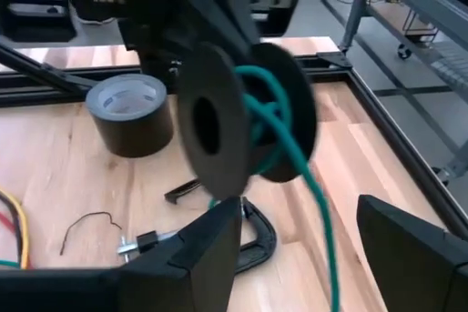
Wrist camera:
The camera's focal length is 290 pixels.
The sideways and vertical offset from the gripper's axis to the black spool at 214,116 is 4 centimetres left and 3 centimetres up.
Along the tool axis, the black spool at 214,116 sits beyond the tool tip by 3 centimetres.
